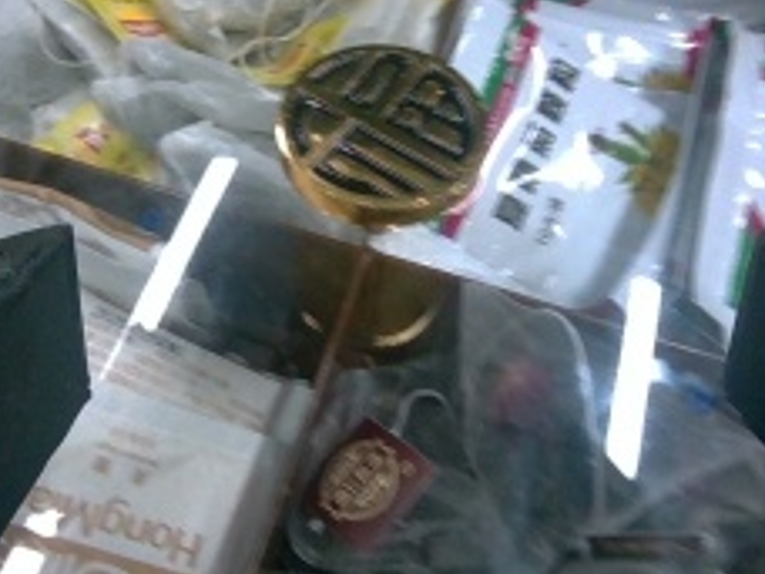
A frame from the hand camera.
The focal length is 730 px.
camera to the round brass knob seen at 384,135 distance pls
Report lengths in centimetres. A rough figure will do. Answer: 11 centimetres
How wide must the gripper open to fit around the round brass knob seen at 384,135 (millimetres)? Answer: 32 millimetres
